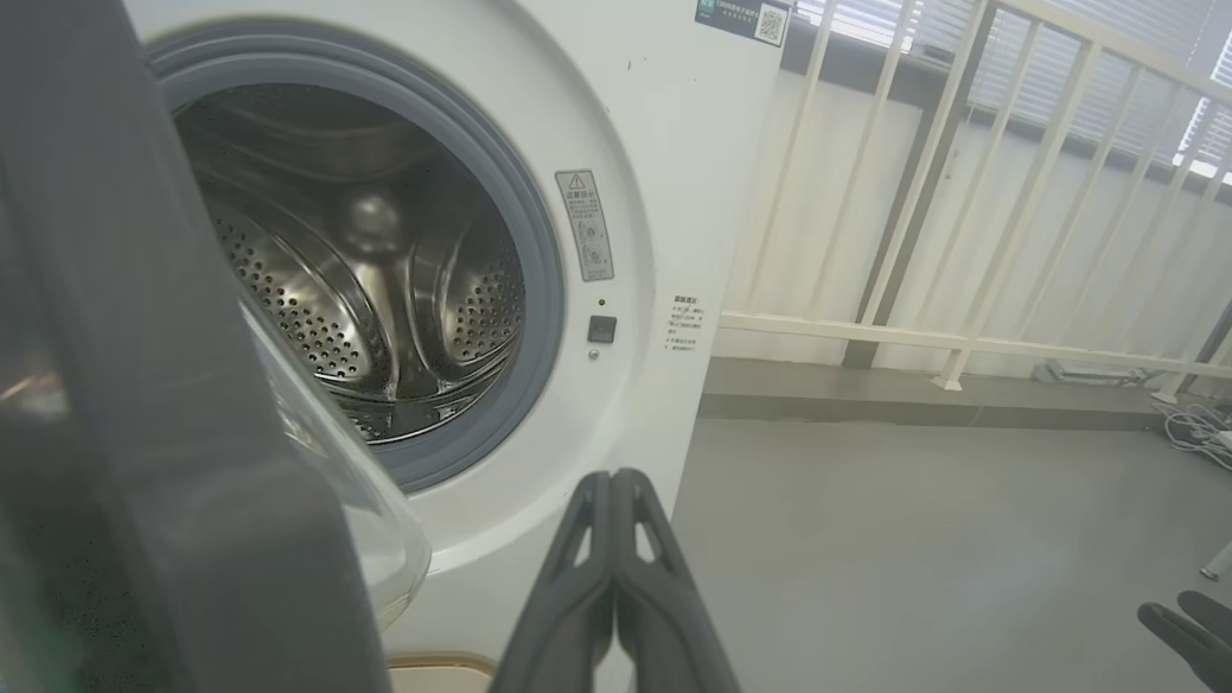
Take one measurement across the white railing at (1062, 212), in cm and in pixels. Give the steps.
True span ≈ 79.6 cm
Edges: (1016, 355), (1120, 36)
Span in pixels = √((1120 − 1016)² + (355 − 36)²) = 336 px
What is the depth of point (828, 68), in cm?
125.9
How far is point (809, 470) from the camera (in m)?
1.249
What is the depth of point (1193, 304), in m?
1.702
